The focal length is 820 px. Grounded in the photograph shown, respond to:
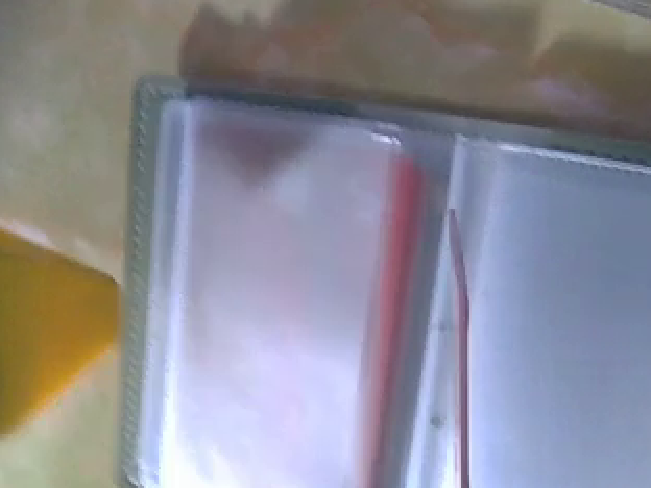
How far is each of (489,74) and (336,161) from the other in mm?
35

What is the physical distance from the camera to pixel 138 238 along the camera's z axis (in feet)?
0.70

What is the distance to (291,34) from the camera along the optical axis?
0.606 feet

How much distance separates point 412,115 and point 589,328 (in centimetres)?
5.8

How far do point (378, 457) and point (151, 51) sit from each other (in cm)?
11.1

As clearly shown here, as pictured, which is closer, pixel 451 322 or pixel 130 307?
pixel 451 322

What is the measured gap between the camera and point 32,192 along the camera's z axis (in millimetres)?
235

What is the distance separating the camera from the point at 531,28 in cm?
15.4

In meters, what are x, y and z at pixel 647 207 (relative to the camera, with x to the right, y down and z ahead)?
(0.056, -0.007, 0.136)

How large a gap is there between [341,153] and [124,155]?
70 millimetres

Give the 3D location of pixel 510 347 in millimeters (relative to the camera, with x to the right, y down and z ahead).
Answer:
(35, 20, 152)

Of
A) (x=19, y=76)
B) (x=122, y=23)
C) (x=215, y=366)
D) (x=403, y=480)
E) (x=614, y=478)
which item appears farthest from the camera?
(x=19, y=76)

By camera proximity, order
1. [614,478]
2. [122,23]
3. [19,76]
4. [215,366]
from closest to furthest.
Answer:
[614,478] < [215,366] < [122,23] < [19,76]

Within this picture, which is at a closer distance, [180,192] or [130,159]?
[180,192]

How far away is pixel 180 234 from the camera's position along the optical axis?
0.20 meters

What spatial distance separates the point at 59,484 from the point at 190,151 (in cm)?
11.3

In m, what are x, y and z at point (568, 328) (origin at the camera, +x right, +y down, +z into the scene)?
(0.045, 0.015, 0.145)

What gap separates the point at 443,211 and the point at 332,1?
0.174ft

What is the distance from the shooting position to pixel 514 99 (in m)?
0.16

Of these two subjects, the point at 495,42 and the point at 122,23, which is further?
the point at 122,23

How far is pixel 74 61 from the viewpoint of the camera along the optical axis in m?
0.22

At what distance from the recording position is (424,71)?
0.17 m

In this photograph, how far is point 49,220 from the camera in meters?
0.23
